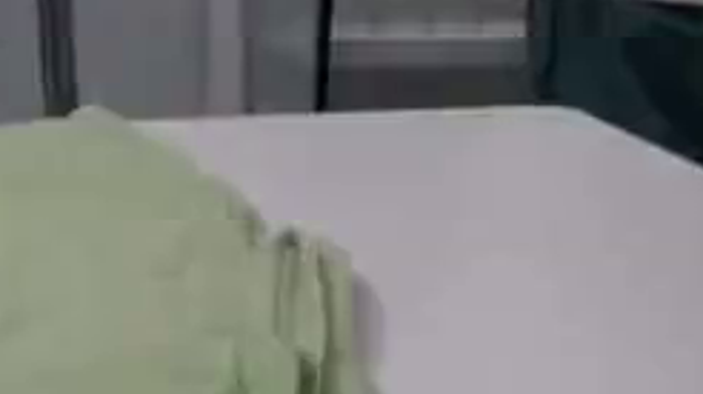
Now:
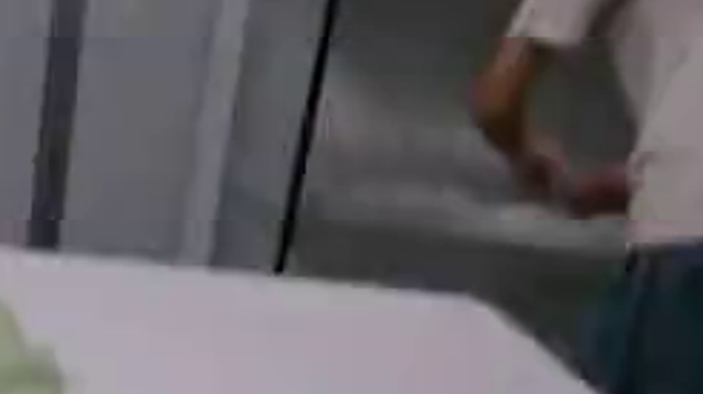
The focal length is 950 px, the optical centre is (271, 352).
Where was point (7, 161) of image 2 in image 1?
[9, 51]
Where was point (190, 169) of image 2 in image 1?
[205, 36]
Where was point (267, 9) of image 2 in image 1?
out of view
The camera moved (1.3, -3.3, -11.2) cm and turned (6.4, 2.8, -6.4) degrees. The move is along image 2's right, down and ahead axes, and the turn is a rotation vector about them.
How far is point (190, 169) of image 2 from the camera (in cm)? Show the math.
In image 1: (205, 36)
Lens distortion: small
Corrected for the turn = (205, 36) rotated by (-6.4, -2.8, 6.4) degrees = (190, 141)
Parallax in y = 141 - 169 = -28 px
Pixels from centre = 141 - 352 = -211 px
Depth = (focal length * move down - pixels from centre * move ahead) / parallax = (950 * (-3.3) - (-211) * (-11.2)) / (-28) = (-3135 - 2363.2) / (-28) = -5498.2 / (-28) = 196.4 cm
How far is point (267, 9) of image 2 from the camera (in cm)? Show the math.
In image 1: out of view, so can't triangulate
Estimated depth: about 147.9 cm
